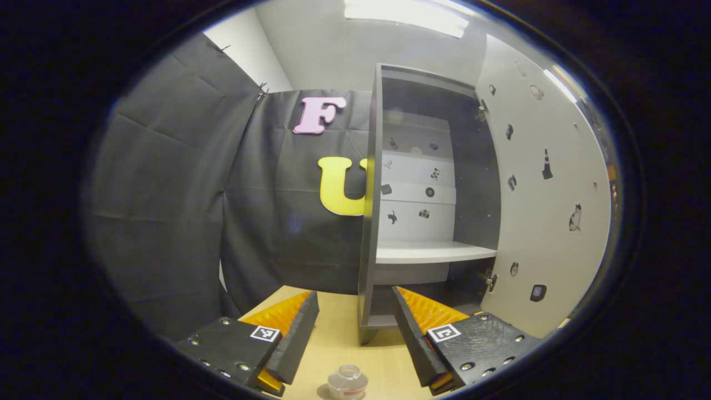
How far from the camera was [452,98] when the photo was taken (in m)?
0.499

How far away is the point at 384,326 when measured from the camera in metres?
0.328

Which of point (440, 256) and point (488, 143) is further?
point (488, 143)

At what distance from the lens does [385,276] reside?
1.958 ft

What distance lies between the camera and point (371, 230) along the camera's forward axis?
360mm

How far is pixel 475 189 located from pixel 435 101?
0.432m

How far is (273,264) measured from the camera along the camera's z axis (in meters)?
0.797

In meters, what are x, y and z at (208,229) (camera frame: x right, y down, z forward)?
(-0.722, 0.156, 0.648)

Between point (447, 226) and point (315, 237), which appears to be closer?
point (447, 226)

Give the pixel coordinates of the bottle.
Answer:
[348,384]

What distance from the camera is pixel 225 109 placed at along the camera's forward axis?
2.319ft

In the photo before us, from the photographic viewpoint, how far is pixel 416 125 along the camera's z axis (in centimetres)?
73.1

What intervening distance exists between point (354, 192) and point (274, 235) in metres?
0.473

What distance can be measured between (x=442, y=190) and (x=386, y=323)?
23.61 inches

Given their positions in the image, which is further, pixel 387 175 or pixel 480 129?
pixel 387 175

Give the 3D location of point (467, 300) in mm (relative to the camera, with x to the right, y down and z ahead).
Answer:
(363, 360, 398)

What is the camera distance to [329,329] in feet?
1.465

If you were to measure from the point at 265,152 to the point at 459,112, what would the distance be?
1018 millimetres
